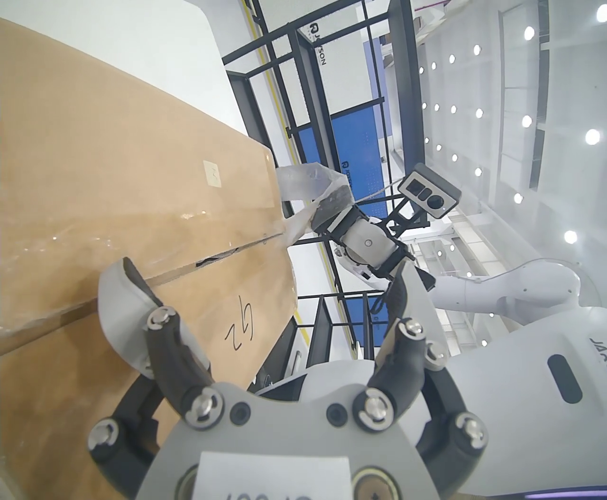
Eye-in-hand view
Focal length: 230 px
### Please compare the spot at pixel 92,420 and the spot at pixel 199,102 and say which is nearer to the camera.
the spot at pixel 92,420

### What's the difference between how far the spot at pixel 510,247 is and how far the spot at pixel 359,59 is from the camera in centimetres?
about 161.4 centimeters

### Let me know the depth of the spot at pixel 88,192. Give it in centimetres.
about 9.3 centimeters

